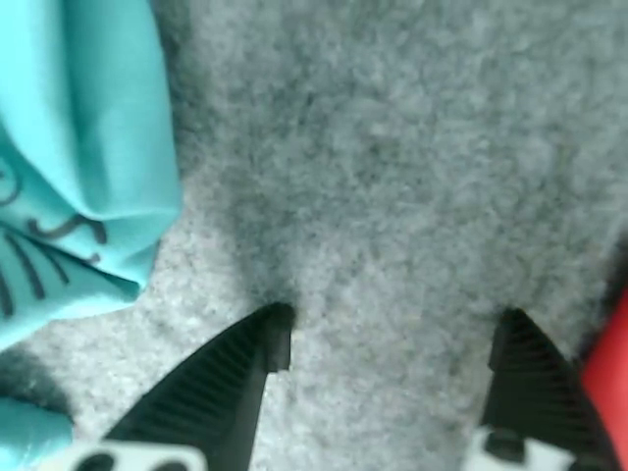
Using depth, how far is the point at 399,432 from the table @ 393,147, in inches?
Roughly 4.1in.
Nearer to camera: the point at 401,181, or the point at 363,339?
The point at 401,181.
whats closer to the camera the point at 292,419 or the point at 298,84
The point at 298,84.
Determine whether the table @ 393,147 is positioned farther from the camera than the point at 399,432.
No.
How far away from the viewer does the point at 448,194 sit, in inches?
Roughly 4.0in.
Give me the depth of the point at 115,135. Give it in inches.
Roughly 2.8in.
